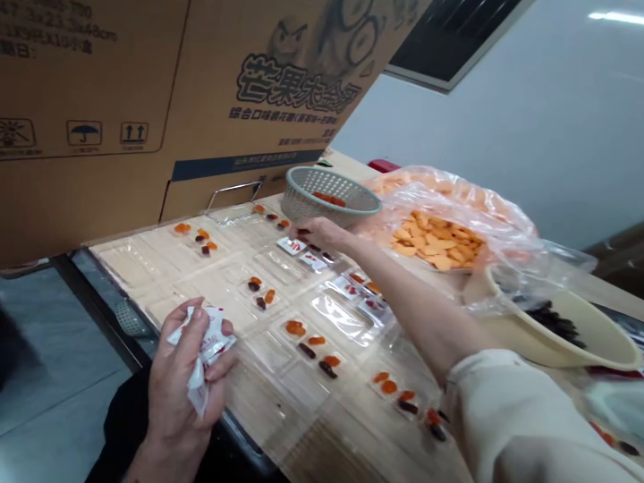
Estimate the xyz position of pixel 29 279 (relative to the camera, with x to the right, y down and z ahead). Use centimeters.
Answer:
(-105.3, 19.5, 81.0)

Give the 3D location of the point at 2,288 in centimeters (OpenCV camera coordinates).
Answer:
(-109.9, 22.7, 75.1)

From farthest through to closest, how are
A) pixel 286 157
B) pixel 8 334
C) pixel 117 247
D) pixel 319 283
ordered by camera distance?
pixel 8 334
pixel 286 157
pixel 319 283
pixel 117 247

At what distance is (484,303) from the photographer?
0.536 m

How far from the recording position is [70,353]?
0.716 meters

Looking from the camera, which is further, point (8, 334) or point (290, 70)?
point (8, 334)

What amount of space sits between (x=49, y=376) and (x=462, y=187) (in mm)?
1304

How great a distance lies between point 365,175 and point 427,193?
528 mm

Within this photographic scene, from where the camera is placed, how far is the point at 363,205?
2.421ft

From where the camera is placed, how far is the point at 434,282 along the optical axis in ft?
2.267

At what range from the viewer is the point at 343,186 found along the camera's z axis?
2.461ft

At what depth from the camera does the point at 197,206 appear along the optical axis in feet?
1.561

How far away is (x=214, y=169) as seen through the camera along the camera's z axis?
41.9 cm

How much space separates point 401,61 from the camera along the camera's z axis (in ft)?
6.451

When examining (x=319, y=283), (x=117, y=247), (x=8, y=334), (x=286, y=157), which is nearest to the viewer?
(x=117, y=247)

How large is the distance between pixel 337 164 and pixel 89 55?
107.5 cm

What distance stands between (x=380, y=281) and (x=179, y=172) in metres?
0.342

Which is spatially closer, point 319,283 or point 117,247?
point 117,247

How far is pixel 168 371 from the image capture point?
216 mm

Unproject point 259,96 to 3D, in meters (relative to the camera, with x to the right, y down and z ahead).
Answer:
(-0.086, -0.268, 0.366)

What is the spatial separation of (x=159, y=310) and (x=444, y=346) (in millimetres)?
319

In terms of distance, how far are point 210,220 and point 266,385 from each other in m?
0.365
